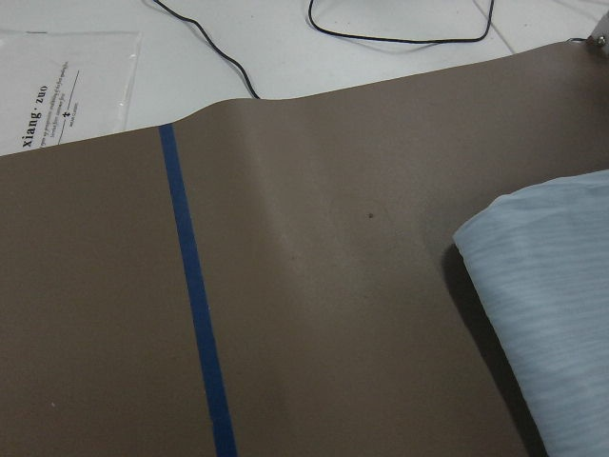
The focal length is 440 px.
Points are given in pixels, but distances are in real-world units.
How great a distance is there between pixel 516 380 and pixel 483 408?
2.7 centimetres

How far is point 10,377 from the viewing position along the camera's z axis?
23.9cm

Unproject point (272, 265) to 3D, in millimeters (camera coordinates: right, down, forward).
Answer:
(-20, 21, 275)

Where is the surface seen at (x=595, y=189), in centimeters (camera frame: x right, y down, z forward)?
(19.6, -2.8, 29.8)

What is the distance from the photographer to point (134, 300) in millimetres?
262

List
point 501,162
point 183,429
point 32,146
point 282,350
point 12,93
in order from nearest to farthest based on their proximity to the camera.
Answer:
point 183,429, point 282,350, point 501,162, point 32,146, point 12,93

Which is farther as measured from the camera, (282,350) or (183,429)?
(282,350)

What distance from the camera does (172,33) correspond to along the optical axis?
0.537 meters

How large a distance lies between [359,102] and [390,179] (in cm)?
7.5

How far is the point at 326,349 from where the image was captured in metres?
0.251

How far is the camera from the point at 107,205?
0.294 metres

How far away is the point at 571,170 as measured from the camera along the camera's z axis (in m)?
0.319

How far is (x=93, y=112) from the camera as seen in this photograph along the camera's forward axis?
0.468 meters

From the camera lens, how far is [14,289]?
0.865 feet

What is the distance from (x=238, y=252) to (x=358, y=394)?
110mm

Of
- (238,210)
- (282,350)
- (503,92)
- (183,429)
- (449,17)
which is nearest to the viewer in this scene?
(183,429)

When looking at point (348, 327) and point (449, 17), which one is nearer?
point (348, 327)

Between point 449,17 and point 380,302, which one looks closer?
point 380,302

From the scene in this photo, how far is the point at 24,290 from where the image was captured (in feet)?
0.865

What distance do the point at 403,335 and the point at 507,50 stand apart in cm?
43.8

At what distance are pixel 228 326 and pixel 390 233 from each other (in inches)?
4.64

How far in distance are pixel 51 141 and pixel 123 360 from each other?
0.301 meters

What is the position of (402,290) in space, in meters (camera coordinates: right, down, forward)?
(0.059, 0.036, 0.270)
